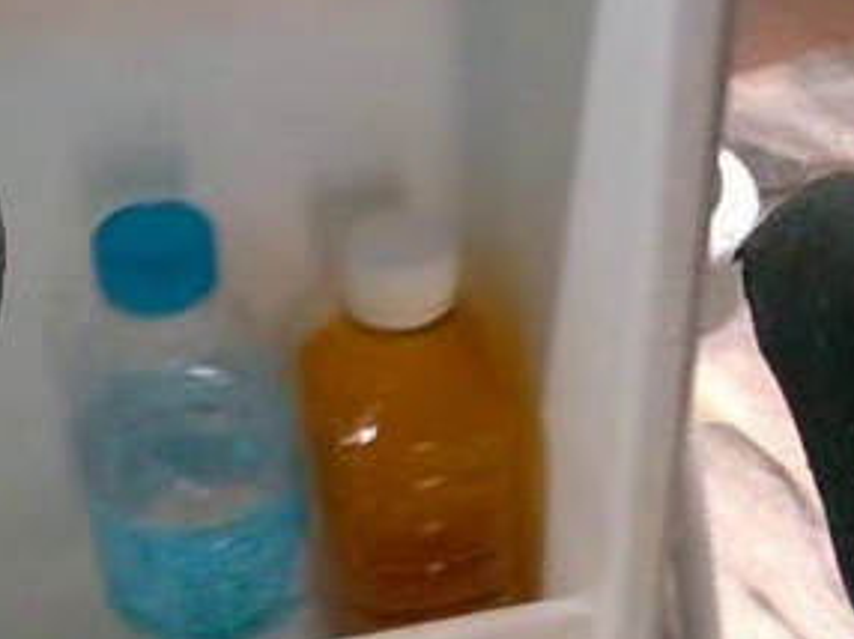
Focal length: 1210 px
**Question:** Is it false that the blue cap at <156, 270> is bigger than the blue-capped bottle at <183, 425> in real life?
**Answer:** yes

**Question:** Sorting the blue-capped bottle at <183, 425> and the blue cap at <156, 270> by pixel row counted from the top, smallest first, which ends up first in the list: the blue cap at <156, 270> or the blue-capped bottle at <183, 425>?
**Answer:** the blue cap

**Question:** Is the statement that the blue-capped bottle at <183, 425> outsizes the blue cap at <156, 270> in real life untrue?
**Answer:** no

